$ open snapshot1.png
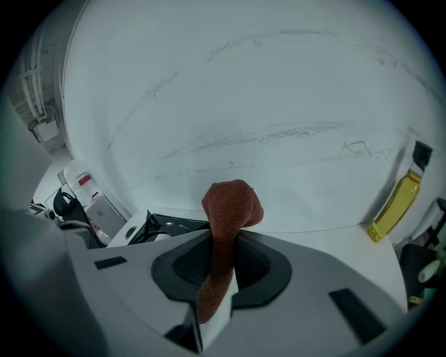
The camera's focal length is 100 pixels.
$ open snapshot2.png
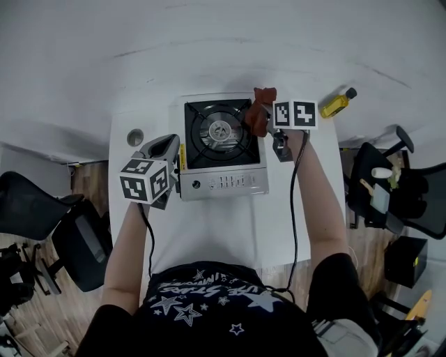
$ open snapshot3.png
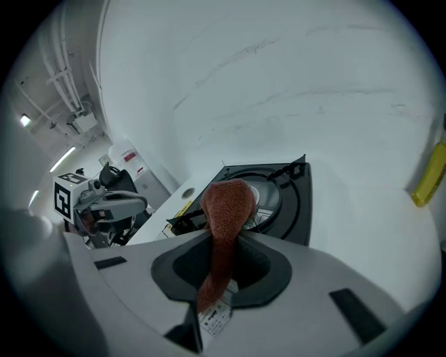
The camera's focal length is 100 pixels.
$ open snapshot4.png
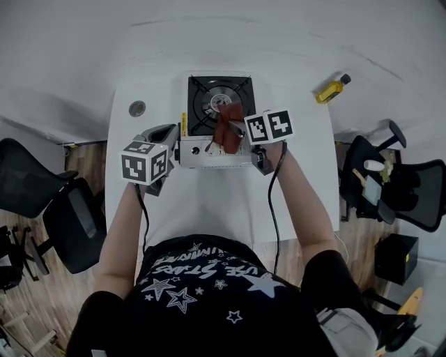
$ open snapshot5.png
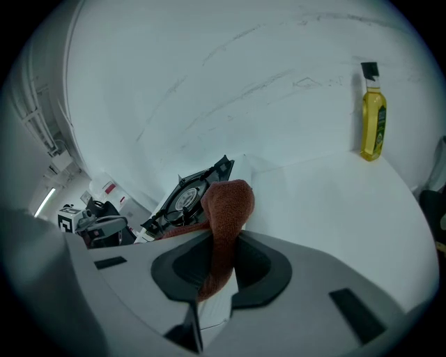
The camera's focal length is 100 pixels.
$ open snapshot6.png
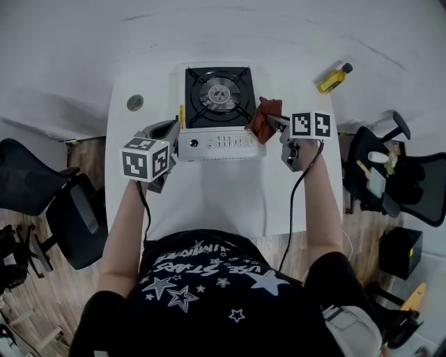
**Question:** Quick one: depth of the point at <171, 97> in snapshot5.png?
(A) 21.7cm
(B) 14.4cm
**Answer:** (A)

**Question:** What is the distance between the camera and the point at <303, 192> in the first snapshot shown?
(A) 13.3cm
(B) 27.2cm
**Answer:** (A)

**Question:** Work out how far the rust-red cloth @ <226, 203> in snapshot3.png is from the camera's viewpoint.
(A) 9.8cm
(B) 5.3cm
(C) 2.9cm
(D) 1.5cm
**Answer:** (A)

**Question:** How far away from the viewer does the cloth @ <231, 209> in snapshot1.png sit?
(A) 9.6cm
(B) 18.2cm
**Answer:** (A)

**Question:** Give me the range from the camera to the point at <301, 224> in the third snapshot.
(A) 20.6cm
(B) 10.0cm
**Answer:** (B)

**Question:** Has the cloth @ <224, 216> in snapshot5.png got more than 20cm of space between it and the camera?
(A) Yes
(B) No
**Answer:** (B)

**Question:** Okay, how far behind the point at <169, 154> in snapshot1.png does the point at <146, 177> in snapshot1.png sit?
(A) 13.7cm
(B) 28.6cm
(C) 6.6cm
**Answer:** (C)

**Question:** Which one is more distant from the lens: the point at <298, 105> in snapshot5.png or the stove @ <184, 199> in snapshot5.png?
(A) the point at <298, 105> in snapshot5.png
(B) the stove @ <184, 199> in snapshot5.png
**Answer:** (B)

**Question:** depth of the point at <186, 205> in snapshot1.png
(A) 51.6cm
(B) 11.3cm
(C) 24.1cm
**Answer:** (C)

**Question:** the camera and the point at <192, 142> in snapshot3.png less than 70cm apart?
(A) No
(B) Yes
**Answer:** (B)

